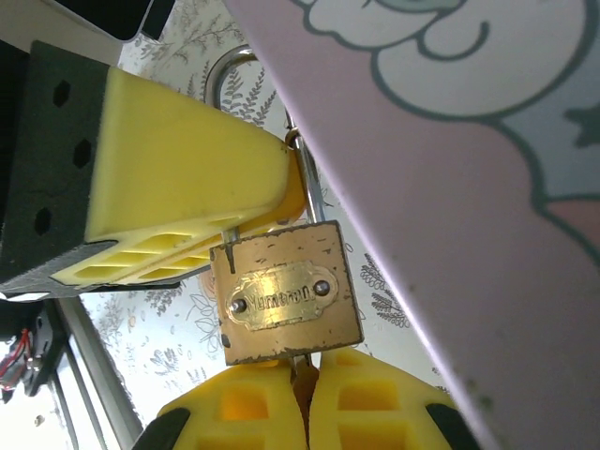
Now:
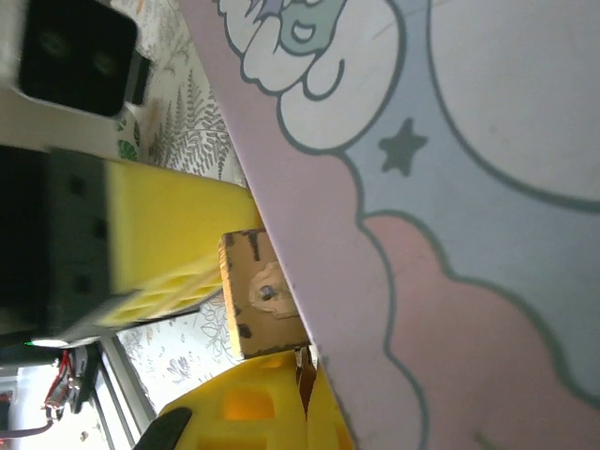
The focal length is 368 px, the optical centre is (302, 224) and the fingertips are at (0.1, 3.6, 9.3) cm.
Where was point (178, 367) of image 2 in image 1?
[164, 359]
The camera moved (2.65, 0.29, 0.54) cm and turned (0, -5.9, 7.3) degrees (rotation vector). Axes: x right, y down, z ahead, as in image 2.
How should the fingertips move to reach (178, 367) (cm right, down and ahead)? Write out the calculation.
In image 1: (164, 359)
Lens distortion: small
With the camera's turn undone = (164, 359) rotated by (0, 5.9, -7.3) degrees = (223, 369)
Disparity in x = 223 - 178 = 45 px
Pixels from centre = 223 - 302 = -79 px
Depth = (focal length * move right - pixels from centre * move ahead) / disparity = (368 * 2.65 - (-79) * 0.54) / 45 = (975.2 - (-42.66)) / 45 = 1017.86 / 45 = 22.6 cm
Right of the camera = (x - centre x) * depth / focal length = (178 - 302) * 22.6 / 368 = -7.6 cm
Down from the camera = (y - centre y) * depth / focal length = (367 - 224) * 22.6 / 368 = 8.8 cm
From the fingertips = (right, down, depth) - fingertips = (-7.6, 8.8, 22.6) - (0.1, 3.6, 9.3) = (-7.7, 5.2, 13.3) cm
If I closed now, would that point be between the fingertips? no
